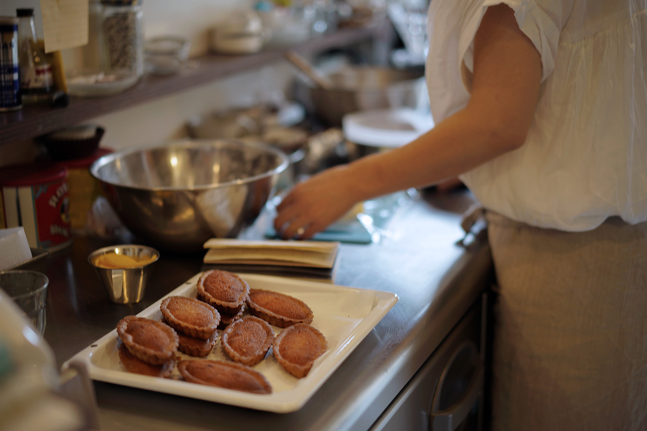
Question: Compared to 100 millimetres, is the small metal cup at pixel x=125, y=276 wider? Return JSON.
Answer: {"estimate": false}

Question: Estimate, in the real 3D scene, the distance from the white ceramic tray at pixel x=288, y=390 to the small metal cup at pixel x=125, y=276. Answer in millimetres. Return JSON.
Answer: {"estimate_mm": 231}

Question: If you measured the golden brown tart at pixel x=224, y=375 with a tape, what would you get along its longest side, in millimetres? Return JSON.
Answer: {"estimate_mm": 82}

